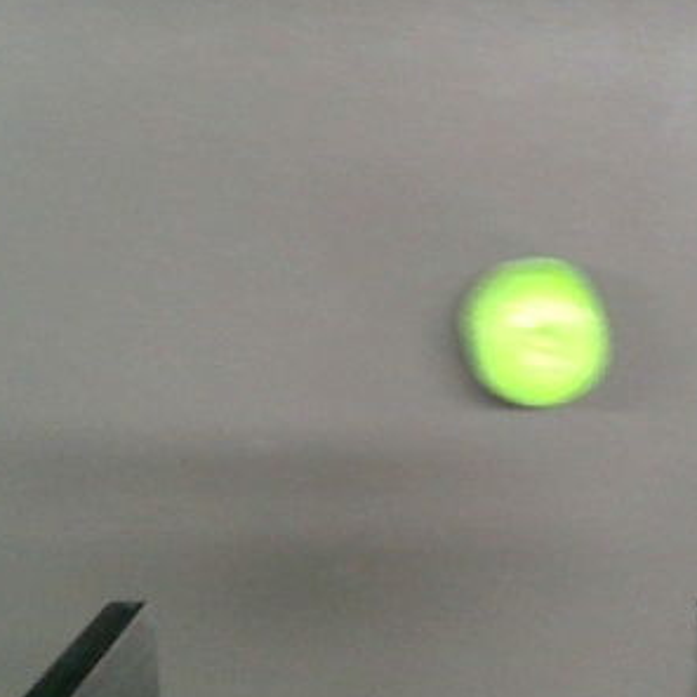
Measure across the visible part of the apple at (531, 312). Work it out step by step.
True size ≈ 7.5 cm
Endpoints: (524, 259), (545, 408)
Apparent size = √((545 − 524)² + (408 − 259)²) = 150 px
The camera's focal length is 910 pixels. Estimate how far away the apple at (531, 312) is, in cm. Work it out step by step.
Depth = focal length × true size / apparent size = 910 × 7.5 / 150 = 45.5 cm
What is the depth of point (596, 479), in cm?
50.9
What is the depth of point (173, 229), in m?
0.489
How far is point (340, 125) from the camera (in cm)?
48.4
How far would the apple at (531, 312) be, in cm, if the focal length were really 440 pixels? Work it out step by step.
Depth = focal length × true size / apparent size = 440 × 7.5 / 150 = 22.0 cm
